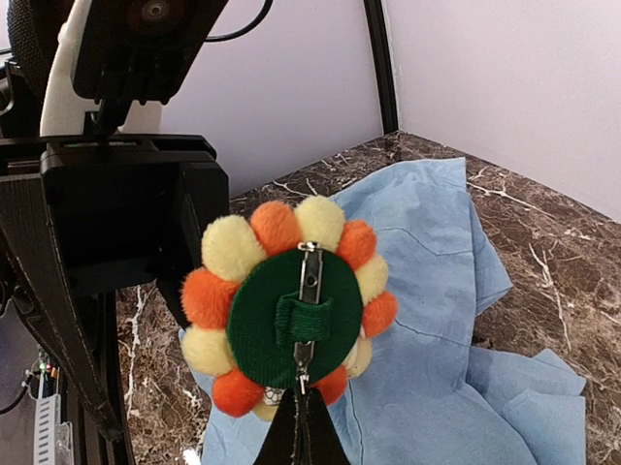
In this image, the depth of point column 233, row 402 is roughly 8 cm.
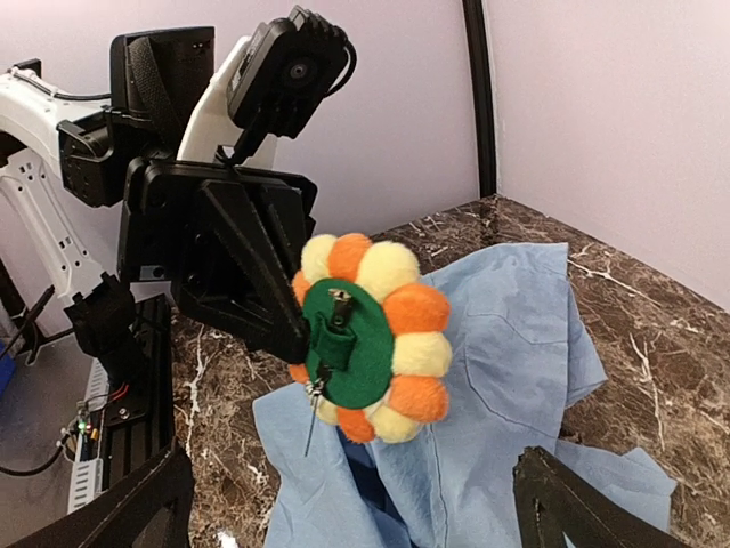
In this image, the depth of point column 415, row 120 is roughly 72 cm.
